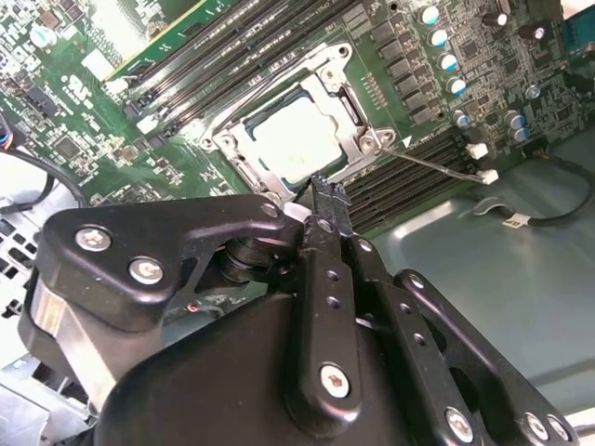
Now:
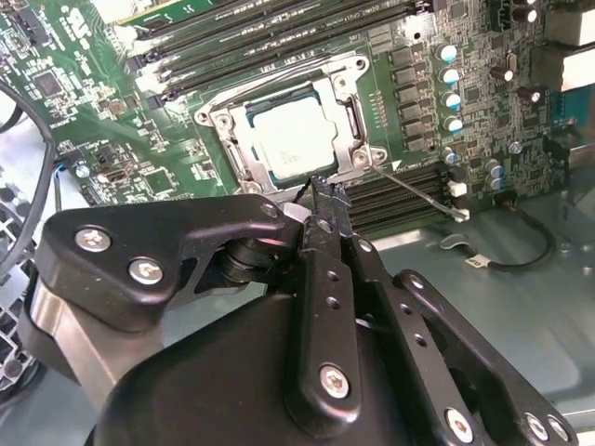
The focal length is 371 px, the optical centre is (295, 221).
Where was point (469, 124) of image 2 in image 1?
[474, 81]
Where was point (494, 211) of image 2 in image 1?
[526, 163]
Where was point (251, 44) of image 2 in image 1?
[233, 62]
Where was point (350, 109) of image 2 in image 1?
[344, 98]
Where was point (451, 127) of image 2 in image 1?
[454, 89]
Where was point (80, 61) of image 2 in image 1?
[88, 121]
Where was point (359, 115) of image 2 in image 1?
[355, 102]
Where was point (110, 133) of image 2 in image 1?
[130, 178]
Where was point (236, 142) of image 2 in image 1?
[243, 158]
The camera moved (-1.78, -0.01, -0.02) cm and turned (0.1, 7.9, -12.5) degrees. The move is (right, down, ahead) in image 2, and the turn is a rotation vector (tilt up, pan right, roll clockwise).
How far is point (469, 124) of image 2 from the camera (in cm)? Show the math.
In image 1: (474, 81)
Lens distortion: small
Corrected for the turn = (474, 81) rotated by (-0.1, -7.9, 12.5) degrees = (439, 124)
Parallax in x = 439 - 469 = -30 px
Pixels from centre = 439 - 295 = 144 px
Depth = (focal length * move right - pixels from centre * move ahead) / parallax = (371 * (-1.78) - 144 * (-0.02)) / (-30) = (-660.38 - (-2.88)) / (-30) = -657.5 / (-30) = 21.9 cm
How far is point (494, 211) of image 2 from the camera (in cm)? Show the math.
In image 1: (526, 163)
Lens distortion: small
Corrected for the turn = (526, 163) rotated by (-0.1, -7.9, 12.5) degrees = (467, 210)
Parallax in x = 467 - 494 = -27 px
Pixels from centre = 467 - 295 = 172 px
Depth = (focal length * move right - pixels from centre * move ahead) / parallax = (371 * (-1.78) - 172 * (-0.02)) / (-27) = (-660.38 - (-3.44)) / (-27) = -656.94 / (-27) = 24.3 cm
